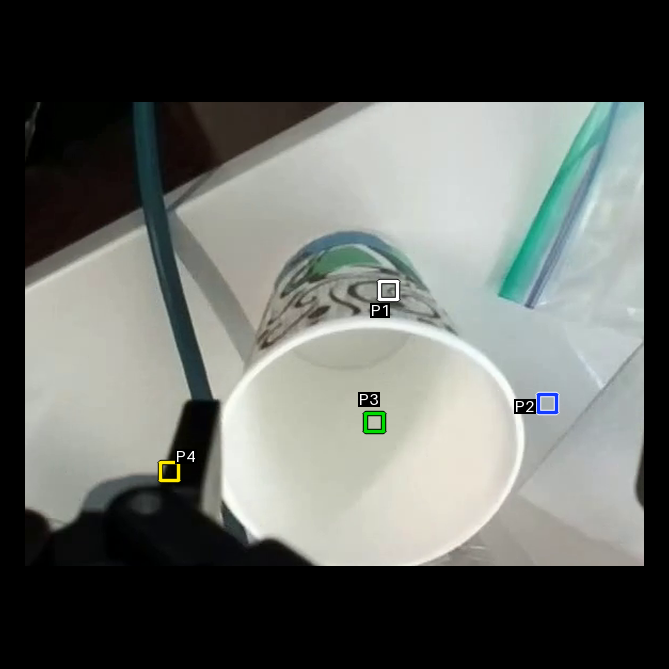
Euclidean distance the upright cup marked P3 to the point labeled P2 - 9.2 centimeters
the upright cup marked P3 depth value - 29.6 centimeters
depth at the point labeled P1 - 23.5 centimeters
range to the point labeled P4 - 12.7 centimeters
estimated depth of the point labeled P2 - 34.7 centimeters
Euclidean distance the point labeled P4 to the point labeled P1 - 12.2 centimeters
